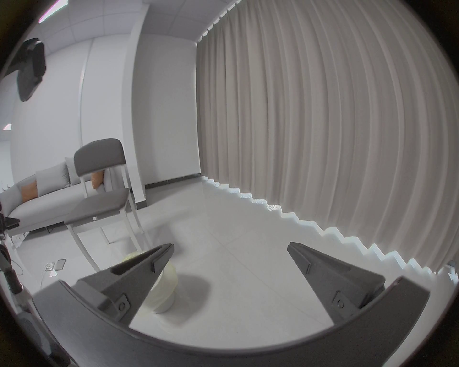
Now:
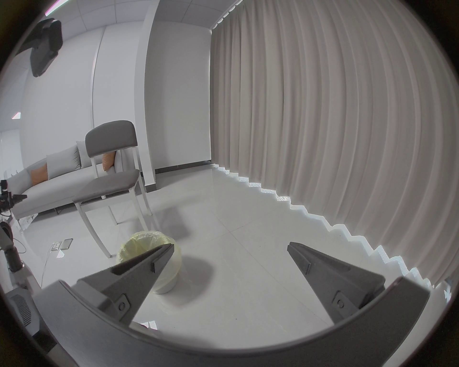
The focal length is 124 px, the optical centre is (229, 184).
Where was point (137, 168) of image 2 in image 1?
[126, 186]
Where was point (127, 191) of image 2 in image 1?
[118, 212]
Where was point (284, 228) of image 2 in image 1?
[277, 237]
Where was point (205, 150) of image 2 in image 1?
[194, 162]
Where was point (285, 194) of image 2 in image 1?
[275, 202]
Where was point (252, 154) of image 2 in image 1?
[240, 165]
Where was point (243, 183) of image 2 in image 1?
[235, 195]
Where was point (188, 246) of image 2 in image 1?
[182, 264]
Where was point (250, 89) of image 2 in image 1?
[235, 102]
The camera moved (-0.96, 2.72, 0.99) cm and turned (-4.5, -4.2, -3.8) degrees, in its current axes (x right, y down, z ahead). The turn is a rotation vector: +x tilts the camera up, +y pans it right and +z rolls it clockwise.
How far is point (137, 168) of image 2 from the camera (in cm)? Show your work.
In image 1: (126, 186)
Lens distortion: too large to triangulate
Depth ~ 79.9 cm
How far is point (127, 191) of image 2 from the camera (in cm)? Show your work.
In image 1: (118, 212)
Lens distortion: too large to triangulate
Depth ~ 52.8 cm
